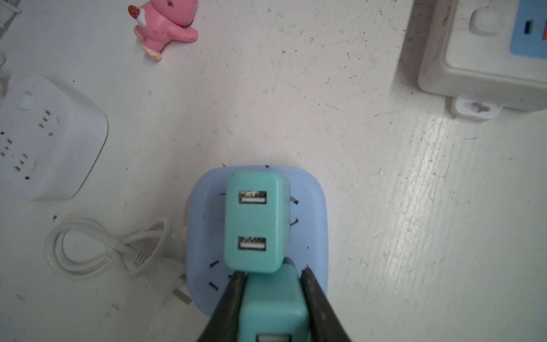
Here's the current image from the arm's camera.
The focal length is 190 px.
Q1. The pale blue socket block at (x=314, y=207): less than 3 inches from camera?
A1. No

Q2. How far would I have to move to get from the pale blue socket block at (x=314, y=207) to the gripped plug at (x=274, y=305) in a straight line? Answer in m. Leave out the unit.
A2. 0.065

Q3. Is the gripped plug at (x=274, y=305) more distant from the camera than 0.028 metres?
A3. Yes

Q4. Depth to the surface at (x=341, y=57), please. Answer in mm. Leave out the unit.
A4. 157

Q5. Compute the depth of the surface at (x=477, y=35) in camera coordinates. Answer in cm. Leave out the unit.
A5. 11.4

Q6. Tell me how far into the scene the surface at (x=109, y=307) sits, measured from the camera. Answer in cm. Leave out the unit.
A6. 17.7

